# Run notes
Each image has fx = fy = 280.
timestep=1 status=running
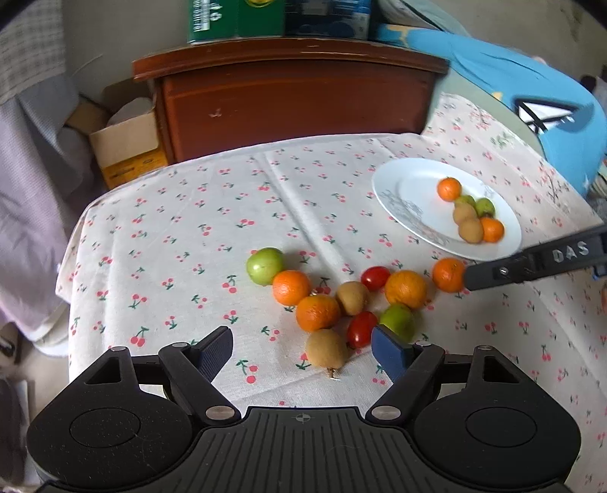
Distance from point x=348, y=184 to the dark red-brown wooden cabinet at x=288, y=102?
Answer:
The distance is about 0.148 m.
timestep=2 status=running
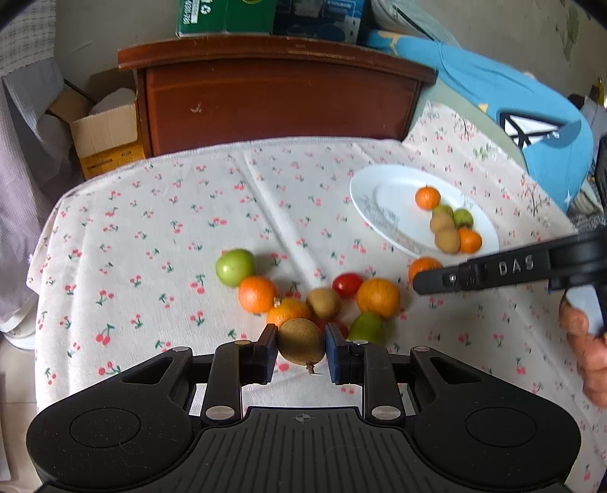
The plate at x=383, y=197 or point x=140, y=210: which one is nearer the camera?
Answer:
Point x=140, y=210, it seems.
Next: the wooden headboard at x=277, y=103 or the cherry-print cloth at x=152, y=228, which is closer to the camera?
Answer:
The cherry-print cloth, it seems.
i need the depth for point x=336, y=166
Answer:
Roughly 0.376 m.
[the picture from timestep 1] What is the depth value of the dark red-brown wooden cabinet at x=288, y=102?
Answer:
0.349 m, roughly.
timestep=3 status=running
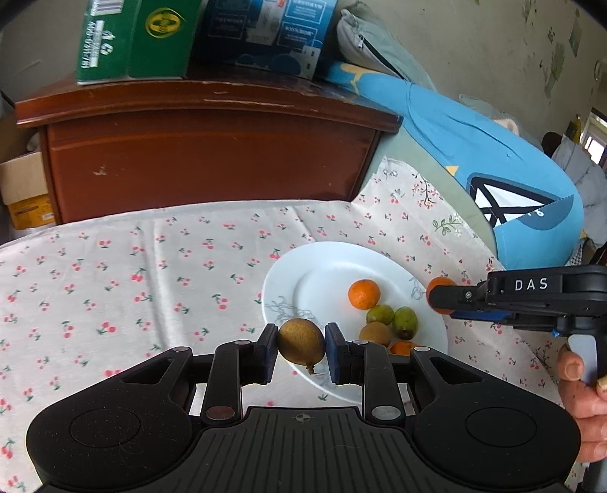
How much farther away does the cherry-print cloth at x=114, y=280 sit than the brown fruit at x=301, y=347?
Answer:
The cherry-print cloth at x=114, y=280 is 0.095 m farther back.
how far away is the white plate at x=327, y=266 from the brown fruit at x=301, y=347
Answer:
approx 0.196 m
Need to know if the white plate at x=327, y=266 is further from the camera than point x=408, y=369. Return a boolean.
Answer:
True
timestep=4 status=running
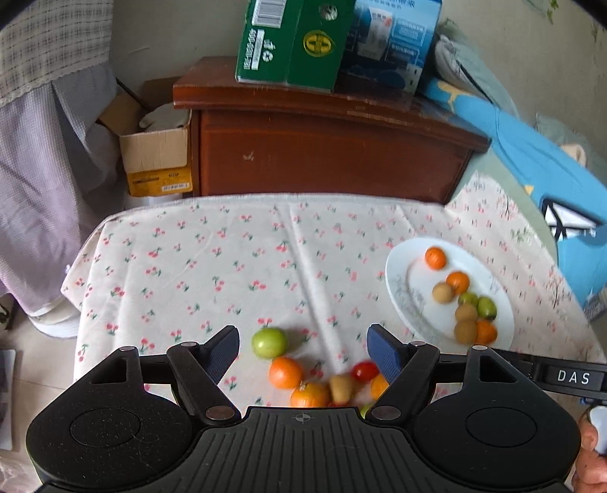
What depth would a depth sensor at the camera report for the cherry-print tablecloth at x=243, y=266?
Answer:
The depth is 0.309 m.
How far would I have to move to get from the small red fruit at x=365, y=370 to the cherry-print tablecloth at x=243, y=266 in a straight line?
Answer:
I get 0.170 m.
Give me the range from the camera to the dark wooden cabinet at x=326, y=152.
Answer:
About 0.364 m from the camera.
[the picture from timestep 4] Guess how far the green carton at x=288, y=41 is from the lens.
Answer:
The green carton at x=288, y=41 sits about 0.236 m away.
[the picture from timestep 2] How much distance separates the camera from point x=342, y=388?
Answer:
Depth: 0.173 m.
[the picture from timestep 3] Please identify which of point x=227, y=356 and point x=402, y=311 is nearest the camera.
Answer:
Point x=227, y=356 is nearer the lens.
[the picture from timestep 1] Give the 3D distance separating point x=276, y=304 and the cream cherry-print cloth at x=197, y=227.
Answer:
Just about 0.126 m.
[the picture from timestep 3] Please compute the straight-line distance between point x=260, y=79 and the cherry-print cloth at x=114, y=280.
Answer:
Close to 0.288 m.
